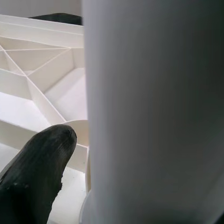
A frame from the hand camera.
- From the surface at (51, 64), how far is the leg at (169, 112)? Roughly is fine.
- 22 centimetres
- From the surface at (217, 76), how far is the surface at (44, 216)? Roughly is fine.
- 7 centimetres
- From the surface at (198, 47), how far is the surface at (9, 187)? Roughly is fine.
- 6 centimetres
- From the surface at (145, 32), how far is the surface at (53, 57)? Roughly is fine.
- 23 centimetres
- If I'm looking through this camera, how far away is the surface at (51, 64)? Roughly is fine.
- 24 centimetres
